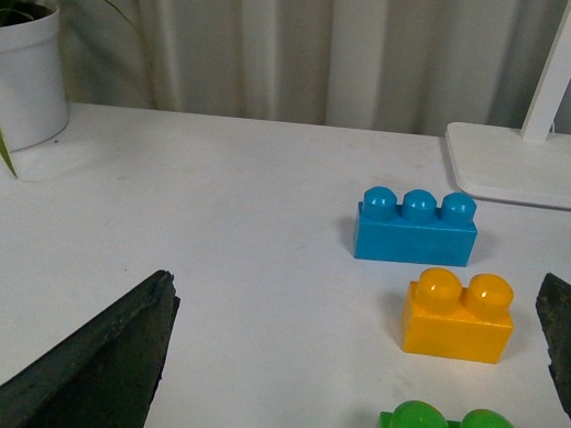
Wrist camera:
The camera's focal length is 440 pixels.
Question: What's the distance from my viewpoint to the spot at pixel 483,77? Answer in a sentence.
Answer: Along the camera's viewing axis, the spot at pixel 483,77 is 57.2 cm out.

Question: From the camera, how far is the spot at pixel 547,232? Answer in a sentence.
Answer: From the viewpoint of this photo, the spot at pixel 547,232 is 40.2 cm away.

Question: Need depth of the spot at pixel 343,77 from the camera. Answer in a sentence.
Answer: From the lens, the spot at pixel 343,77 is about 61.1 cm away.

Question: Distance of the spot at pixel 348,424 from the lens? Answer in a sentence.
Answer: The spot at pixel 348,424 is at a depth of 25.3 cm.

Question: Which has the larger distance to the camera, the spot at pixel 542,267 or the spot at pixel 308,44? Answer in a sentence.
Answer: Of the two, the spot at pixel 542,267 and the spot at pixel 308,44, the farther is the spot at pixel 308,44.

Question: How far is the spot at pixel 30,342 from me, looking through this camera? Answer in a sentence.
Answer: In this image, the depth of the spot at pixel 30,342 is roughly 30.2 cm.

